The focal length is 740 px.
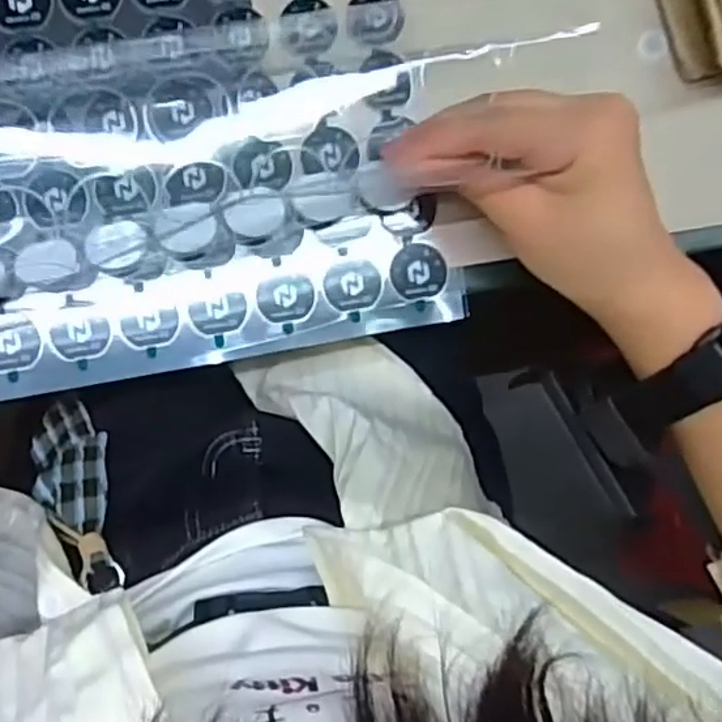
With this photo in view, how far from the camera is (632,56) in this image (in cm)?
35.7

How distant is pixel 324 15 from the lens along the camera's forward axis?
1.048ft

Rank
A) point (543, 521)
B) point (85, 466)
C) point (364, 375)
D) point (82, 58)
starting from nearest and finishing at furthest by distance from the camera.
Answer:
point (82, 58)
point (85, 466)
point (364, 375)
point (543, 521)

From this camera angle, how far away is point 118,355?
29.8cm

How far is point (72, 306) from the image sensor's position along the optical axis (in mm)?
293

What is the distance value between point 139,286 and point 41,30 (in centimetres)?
11.3

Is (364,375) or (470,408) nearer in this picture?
(364,375)

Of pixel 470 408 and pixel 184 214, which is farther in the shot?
pixel 470 408

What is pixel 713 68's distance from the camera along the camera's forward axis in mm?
346

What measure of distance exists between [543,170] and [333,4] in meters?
0.118

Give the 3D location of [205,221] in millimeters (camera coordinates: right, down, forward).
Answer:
(-67, -58, 305)

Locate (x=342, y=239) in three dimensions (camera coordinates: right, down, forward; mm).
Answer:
(-11, -51, 319)

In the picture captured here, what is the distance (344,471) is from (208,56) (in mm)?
197

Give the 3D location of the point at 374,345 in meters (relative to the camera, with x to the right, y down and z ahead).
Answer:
(0.004, -0.009, 0.452)

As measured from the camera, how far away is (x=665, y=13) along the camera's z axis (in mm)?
353

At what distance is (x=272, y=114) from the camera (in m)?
0.313

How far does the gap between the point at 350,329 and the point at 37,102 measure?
16.1cm

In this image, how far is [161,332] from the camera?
30.2 centimetres

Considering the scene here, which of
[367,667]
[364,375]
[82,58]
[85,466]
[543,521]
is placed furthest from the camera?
[543,521]

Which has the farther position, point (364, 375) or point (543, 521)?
point (543, 521)

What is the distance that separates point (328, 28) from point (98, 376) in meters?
0.176

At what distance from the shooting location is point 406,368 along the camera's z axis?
453 mm

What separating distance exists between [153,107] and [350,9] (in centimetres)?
9.4
